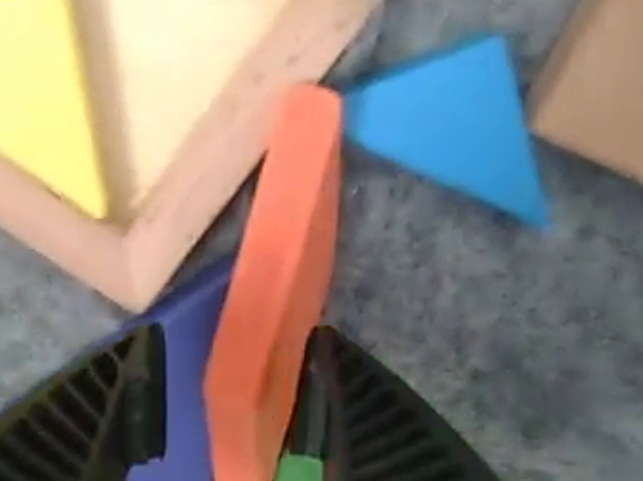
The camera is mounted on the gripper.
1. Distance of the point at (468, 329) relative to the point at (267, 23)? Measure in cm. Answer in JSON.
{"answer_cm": 6.7}
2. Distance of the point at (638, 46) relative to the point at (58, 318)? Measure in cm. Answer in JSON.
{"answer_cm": 10.7}
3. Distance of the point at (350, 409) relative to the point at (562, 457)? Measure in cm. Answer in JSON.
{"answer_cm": 7.5}
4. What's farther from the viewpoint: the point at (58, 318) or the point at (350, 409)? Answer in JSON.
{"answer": "point at (58, 318)"}
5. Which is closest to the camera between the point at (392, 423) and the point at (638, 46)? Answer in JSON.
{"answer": "point at (392, 423)"}
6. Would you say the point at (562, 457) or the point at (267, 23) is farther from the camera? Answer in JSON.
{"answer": "point at (562, 457)"}
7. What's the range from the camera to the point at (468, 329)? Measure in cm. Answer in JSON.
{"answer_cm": 16.0}
